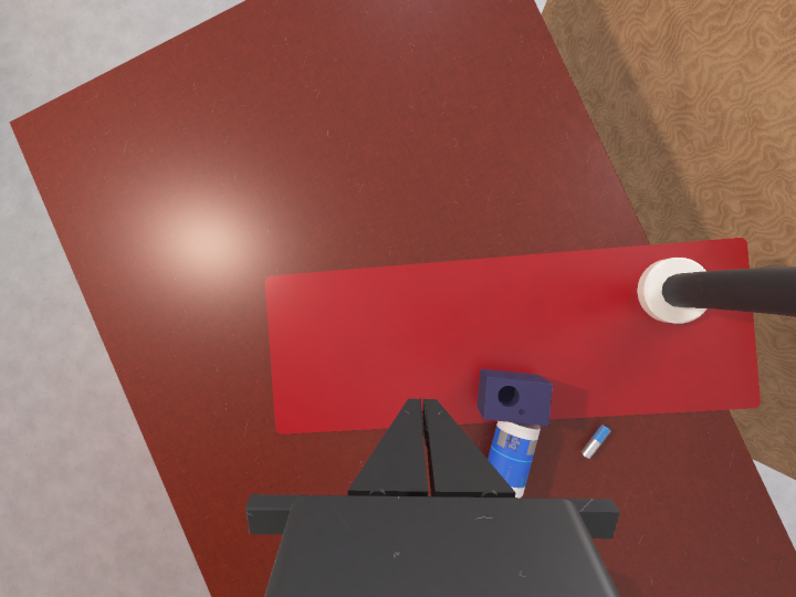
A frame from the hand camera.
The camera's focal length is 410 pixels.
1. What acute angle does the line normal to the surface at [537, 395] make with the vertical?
~0 degrees
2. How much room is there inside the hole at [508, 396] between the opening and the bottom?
~1 in
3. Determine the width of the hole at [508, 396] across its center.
~1 in
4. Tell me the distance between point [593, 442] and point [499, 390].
~7 in
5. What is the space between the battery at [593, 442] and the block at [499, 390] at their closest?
~3 in
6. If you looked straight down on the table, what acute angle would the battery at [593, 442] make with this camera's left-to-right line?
~53 degrees
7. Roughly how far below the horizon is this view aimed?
~86 degrees
